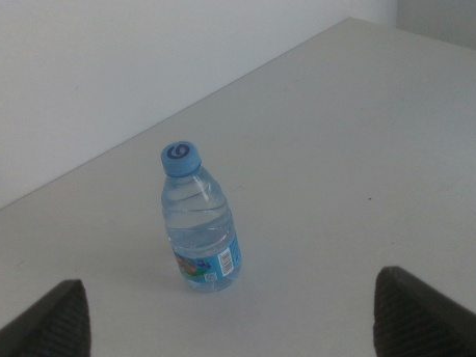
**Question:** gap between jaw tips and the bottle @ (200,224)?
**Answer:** The fingertips are 29.5 centimetres from the bottle @ (200,224).

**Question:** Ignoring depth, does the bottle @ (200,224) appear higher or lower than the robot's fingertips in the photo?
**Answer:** The bottle @ (200,224) is higher in the photo.

